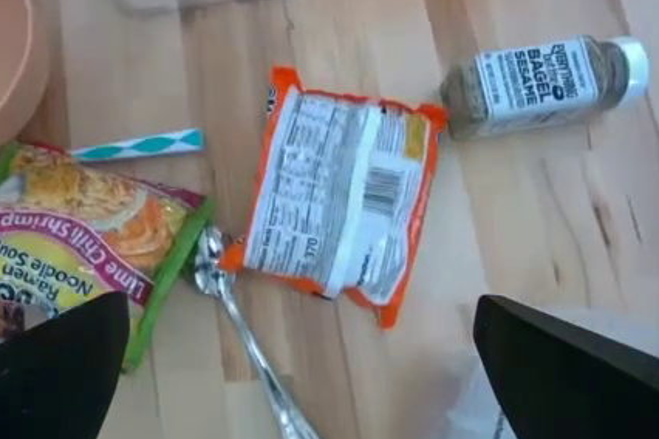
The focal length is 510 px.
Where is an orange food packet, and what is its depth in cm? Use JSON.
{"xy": [334, 193], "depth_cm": 30.1}
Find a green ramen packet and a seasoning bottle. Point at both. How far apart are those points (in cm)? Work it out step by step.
Green ramen packet: at (71, 249), depth ≈ 29.4 cm
Seasoning bottle: at (543, 85), depth ≈ 29.5 cm
Difference across the image ≈ 29.4 cm
Depth difference = 29.5 − 29.4 = 0.1 cm
Total distance = √(difference across the image² + depth difference²) = √(29.4² + 0.1²) = 29.4 cm
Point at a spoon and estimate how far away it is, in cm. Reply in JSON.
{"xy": [257, 351], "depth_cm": 32.1}
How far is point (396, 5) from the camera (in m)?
0.356
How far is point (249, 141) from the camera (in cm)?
34.6
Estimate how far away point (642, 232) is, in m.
0.322
